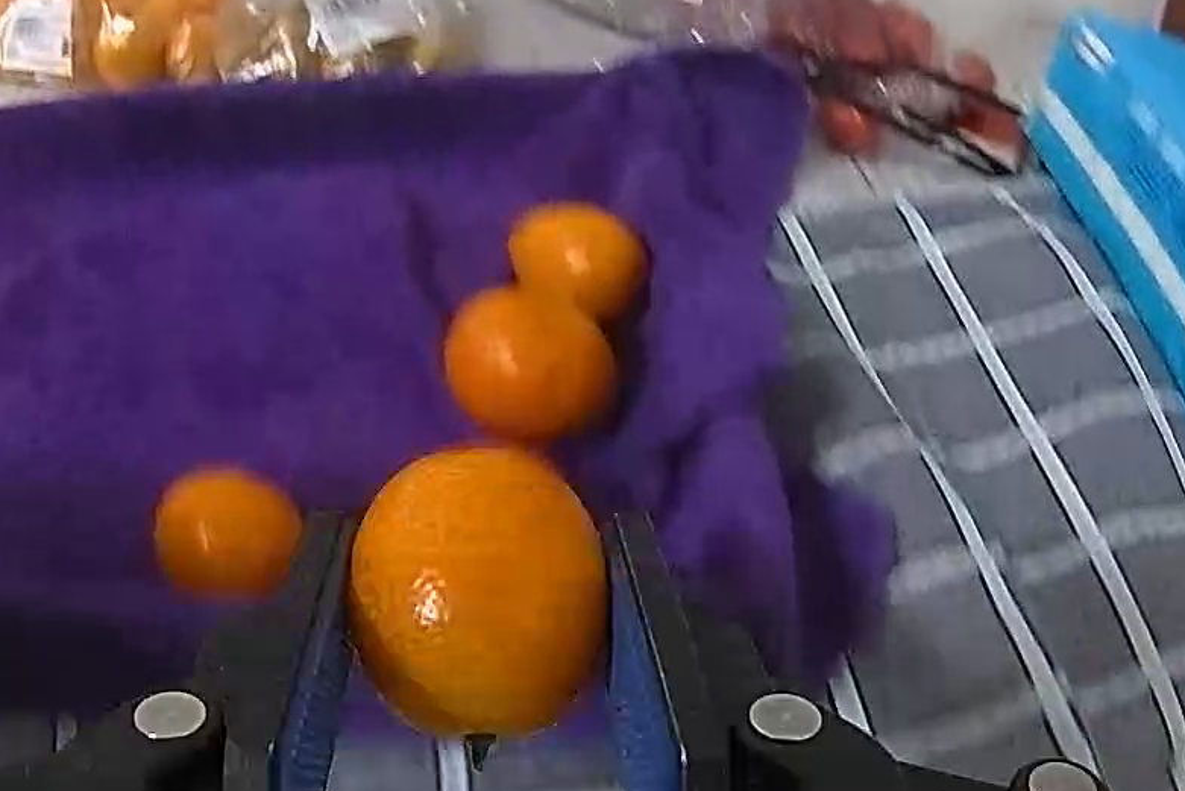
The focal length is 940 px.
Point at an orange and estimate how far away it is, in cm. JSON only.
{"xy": [480, 608], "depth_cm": 9.8}
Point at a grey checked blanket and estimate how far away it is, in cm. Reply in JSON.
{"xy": [1029, 430], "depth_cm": 22.1}
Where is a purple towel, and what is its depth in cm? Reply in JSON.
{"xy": [160, 286], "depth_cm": 28.2}
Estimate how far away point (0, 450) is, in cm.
23.1
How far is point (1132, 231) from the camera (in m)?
0.244
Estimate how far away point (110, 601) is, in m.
0.162
